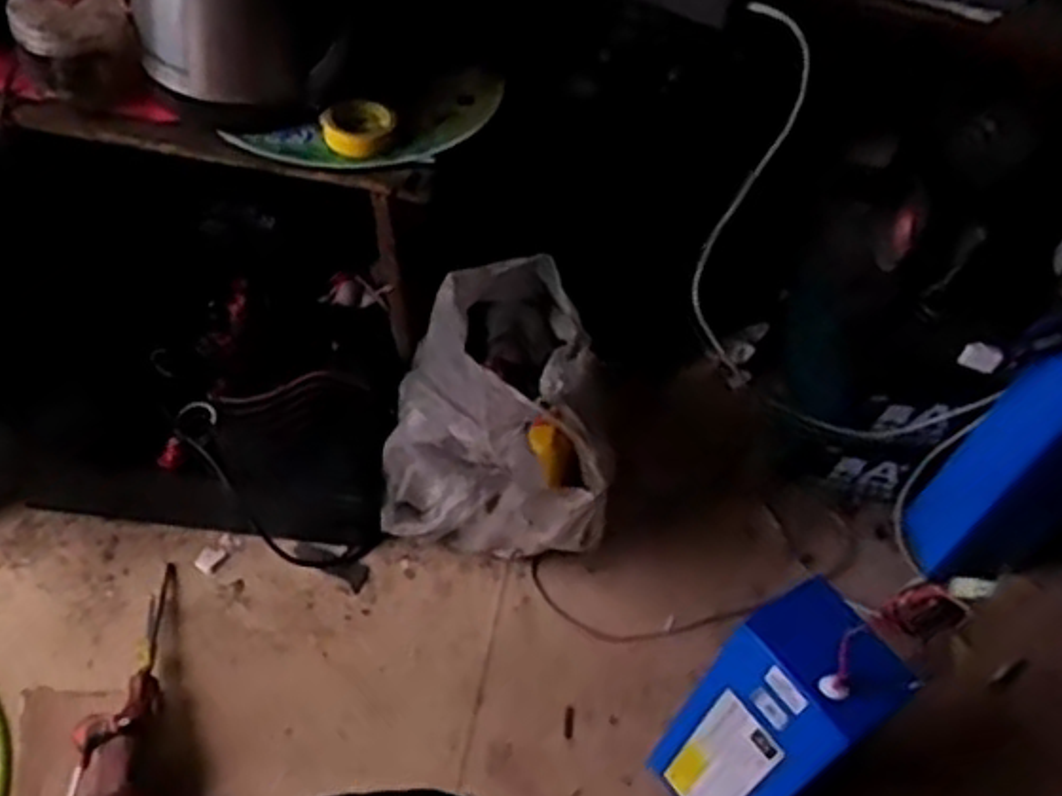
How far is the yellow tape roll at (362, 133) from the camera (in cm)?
83.2
